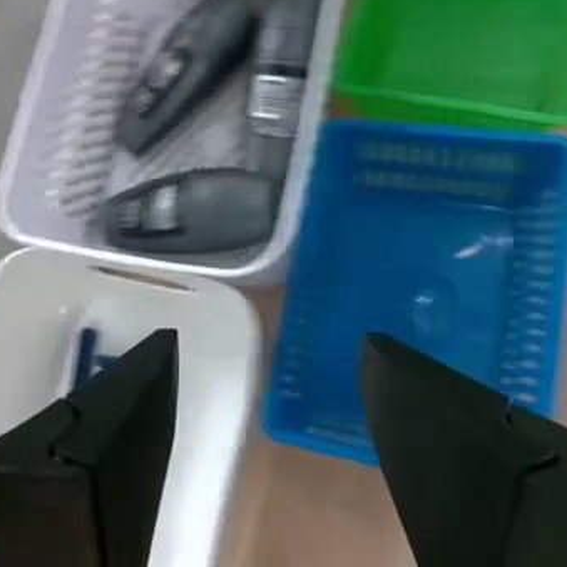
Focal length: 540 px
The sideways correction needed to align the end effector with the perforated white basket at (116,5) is 7.5 cm to the left.
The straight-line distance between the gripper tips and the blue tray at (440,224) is 21.0 cm.
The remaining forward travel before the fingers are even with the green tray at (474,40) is 23.4 cm.
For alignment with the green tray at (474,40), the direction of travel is right.
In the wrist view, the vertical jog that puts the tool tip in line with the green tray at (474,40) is 7.4 cm up.
